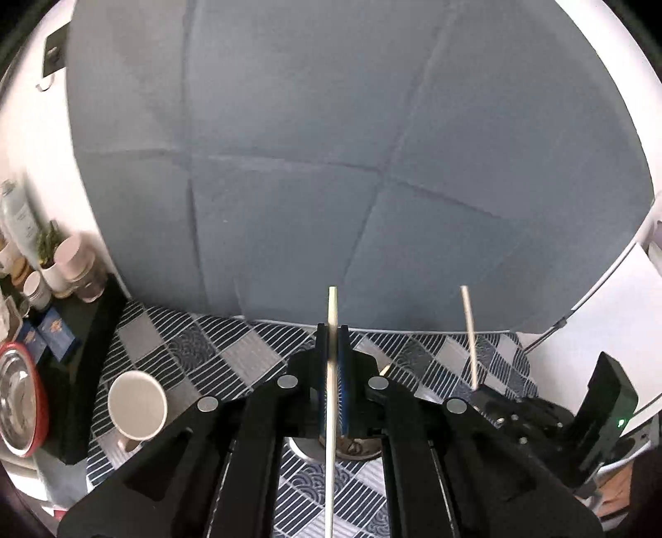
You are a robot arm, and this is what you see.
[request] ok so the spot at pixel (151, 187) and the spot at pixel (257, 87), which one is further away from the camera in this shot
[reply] The spot at pixel (151, 187).
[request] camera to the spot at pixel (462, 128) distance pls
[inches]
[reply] Roughly 7.9 in.
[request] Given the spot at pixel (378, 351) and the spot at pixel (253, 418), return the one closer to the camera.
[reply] The spot at pixel (253, 418).
